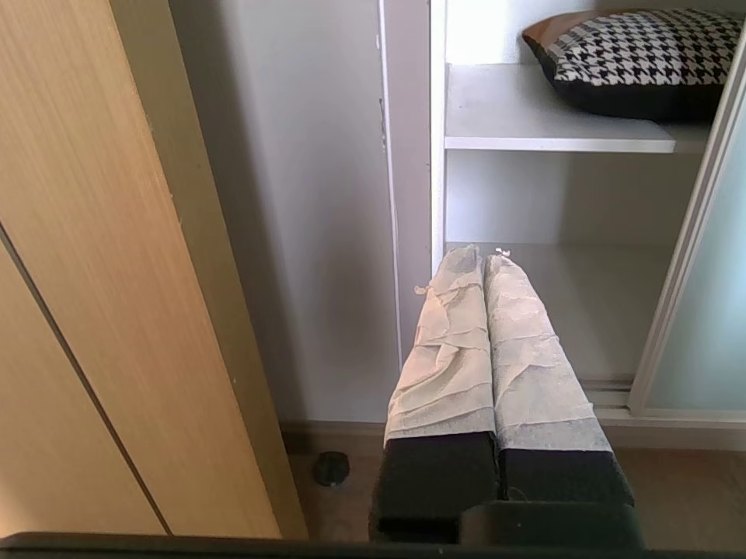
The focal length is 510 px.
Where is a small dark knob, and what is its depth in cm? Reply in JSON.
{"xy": [330, 469], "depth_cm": 84.3}
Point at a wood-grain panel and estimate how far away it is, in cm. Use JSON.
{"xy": [64, 271], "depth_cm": 35.3}
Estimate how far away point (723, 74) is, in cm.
68.1
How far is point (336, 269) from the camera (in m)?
0.686
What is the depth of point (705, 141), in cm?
69.6
